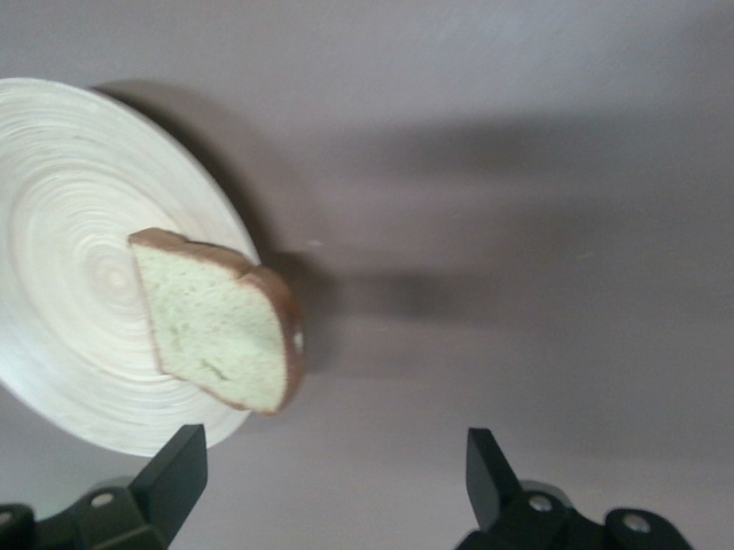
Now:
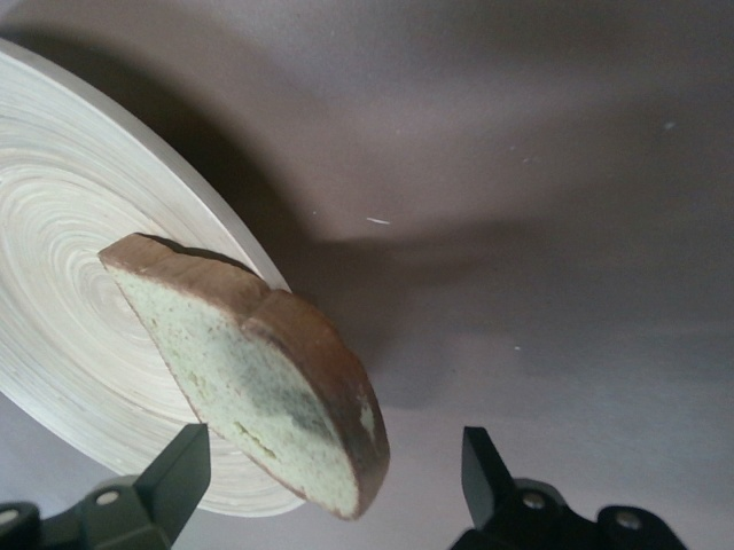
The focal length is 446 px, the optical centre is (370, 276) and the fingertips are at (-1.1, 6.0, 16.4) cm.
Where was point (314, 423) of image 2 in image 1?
[269, 339]
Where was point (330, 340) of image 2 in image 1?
[288, 293]
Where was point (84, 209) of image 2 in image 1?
[117, 206]
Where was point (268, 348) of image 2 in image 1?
[254, 291]
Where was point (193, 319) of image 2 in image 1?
[201, 278]
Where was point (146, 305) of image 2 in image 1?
[157, 273]
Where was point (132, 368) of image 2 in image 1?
[102, 333]
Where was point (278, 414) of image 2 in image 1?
[243, 339]
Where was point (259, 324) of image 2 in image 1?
[252, 277]
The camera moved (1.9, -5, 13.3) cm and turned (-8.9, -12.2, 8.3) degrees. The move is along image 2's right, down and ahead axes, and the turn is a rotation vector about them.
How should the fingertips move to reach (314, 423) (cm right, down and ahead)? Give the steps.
Same point in image 1: (269, 339)
Lens distortion: small
Without the rotation = (269, 339) rotated by (8.9, 12.2, -8.3) degrees = (371, 275)
Shift in y = 275 - 423 = -148 px
Pixels from centre = 275 - 276 = -1 px
Depth = (focal length × move down - pixels from centre × move ahead) / shift = (446 × (-5) - (-1) × 13.3) / (-148) = (-2230 - (-13.3)) / (-148) = -2216.7 / (-148) = 15.0 cm
Right of the camera = (x - centre x) × depth / focal length = (314 - 370) × 15.0 / 446 = -1.9 cm
Down from the camera = (y - centre y) × depth / focal length = (423 - 276) × 15.0 / 446 = 4.9 cm
From the fingertips = (right, down, depth) - fingertips = (-1.9, 4.9, 15.0) - (-1.1, 6.0, 16.4) = (-0.8, -1.1, -1.4) cm
If I closed now, would that point be between the fingertips? maybe
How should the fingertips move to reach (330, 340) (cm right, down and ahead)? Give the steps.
Same point in image 1: (288, 293)
Lens distortion: small
Without the rotation = (288, 293) rotated by (8.9, 12.2, -8.3) degrees = (382, 228)
Shift in y = 228 - 340 = -112 px
Pixels from centre = 228 - 276 = -48 px
Depth = (focal length × move down - pixels from centre × move ahead) / shift = (446 × (-5) - (-48) × 13.3) / (-112) = (-2230 - (-638.4)) / (-112) = -1591.6 / (-112) = 14.2 cm
Right of the camera = (x - centre x) × depth / focal length = (330 - 370) × 14.2 / 446 = -1.3 cm
Down from the camera = (y - centre y) × depth / focal length = (340 - 276) × 14.2 / 446 = 2.0 cm
From the fingertips = (right, down, depth) - fingertips = (-1.3, 2.0, 14.2) - (-1.1, 6.0, 16.4) = (-0.2, -4.0, -2.2) cm
If I closed now, would that point be between the fingertips? no
